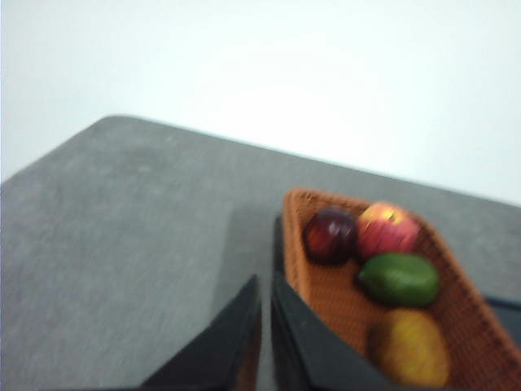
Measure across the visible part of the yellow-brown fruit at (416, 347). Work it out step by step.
Real size ≈ 5.8 cm
Opposite edges: (372, 345), (446, 349)
Size in the image = √((446 - 372)² + (349 - 345)²) = 74 px
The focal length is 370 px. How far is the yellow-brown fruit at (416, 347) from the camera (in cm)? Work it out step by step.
Depth = focal length × real size / size in the image = 370 × 5.8 / 74 = 29.0 cm
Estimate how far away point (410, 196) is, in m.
0.719
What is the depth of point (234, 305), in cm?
9.9
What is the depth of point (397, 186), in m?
0.747
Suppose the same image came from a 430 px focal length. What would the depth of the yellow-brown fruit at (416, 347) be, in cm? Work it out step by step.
Depth = focal length × real size / size in the image = 430 × 5.8 / 74 = 33.7 cm
